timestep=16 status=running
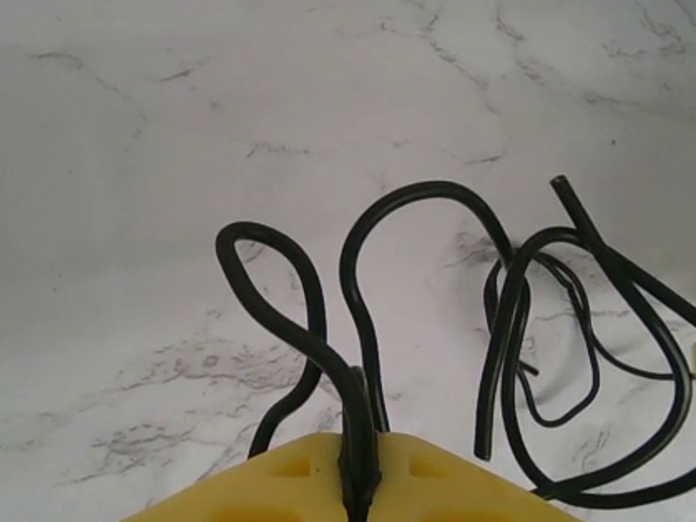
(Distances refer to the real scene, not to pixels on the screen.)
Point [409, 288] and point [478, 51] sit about 11.1 cm from each other.
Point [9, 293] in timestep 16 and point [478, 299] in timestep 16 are 17.3 cm apart.
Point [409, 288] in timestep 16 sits 25.5 cm from the camera.
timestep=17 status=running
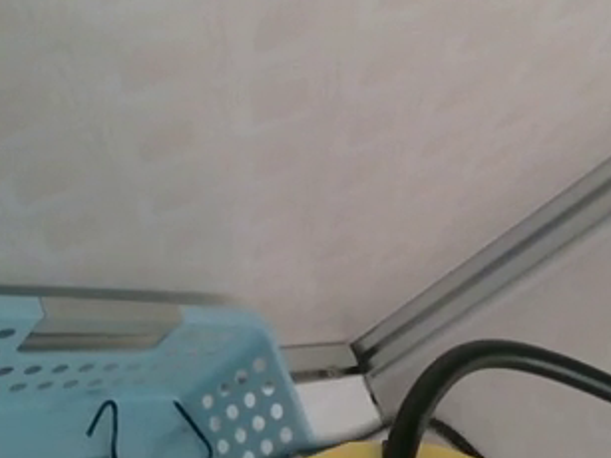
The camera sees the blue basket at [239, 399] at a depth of 46.4 cm.
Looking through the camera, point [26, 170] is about 29.6 cm away.
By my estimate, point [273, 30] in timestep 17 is 27.8 cm from the camera.
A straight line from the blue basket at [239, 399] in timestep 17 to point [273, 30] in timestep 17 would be 25.4 cm long.
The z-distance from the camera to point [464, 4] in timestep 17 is 30.8 cm.
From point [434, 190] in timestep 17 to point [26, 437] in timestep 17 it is 26.2 cm.
